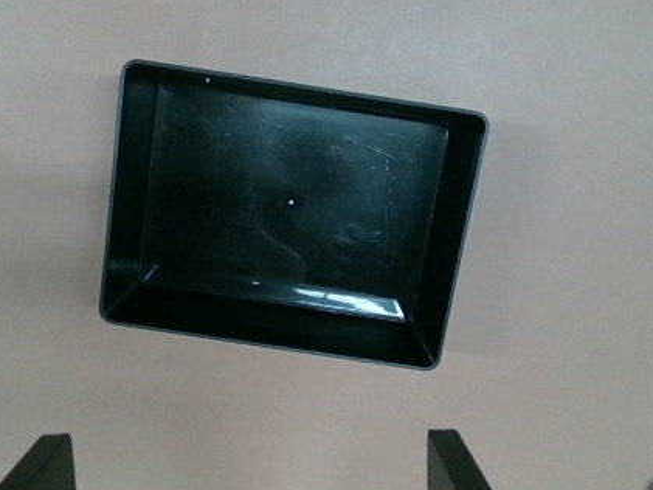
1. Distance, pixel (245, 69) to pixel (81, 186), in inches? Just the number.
8.5
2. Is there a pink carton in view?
No
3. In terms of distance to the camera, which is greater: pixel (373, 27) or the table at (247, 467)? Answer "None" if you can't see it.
table at (247, 467)
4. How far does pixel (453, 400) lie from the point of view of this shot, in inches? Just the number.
27.0
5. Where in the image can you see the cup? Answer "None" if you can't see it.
None
